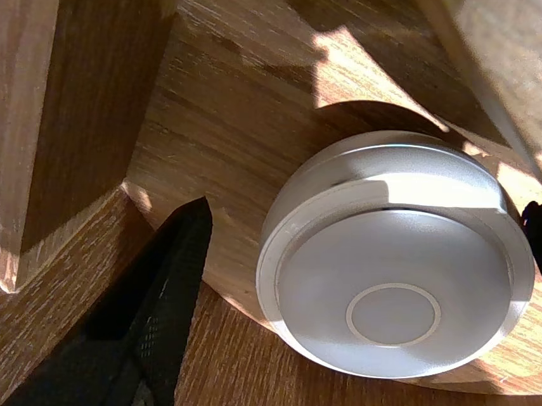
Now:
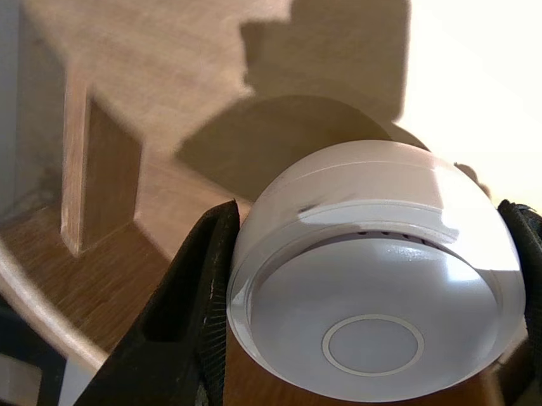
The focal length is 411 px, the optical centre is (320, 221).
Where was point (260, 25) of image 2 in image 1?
out of view
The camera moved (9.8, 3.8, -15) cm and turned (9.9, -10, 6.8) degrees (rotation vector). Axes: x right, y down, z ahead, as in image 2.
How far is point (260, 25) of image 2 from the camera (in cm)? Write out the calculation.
Same point in image 1: out of view, so can't triangulate
Depth by eye ≈ 16.7 cm
